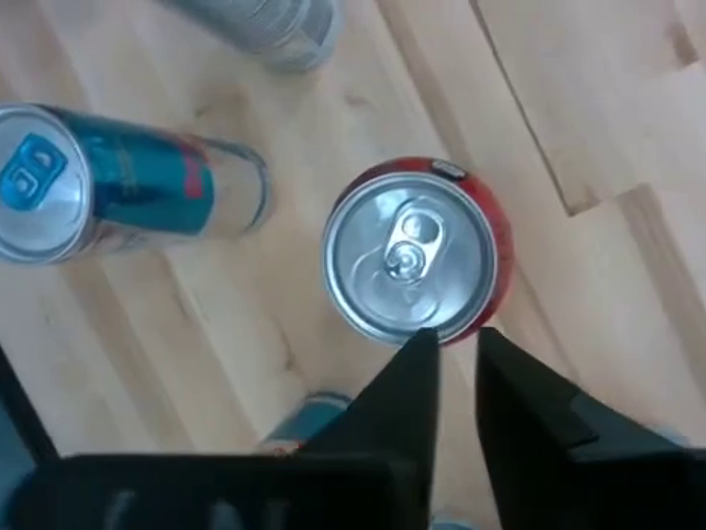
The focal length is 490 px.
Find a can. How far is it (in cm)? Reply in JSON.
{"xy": [74, 183], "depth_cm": 15.3}
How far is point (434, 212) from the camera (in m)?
0.145
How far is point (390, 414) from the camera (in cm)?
6.7
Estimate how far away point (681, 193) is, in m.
0.246
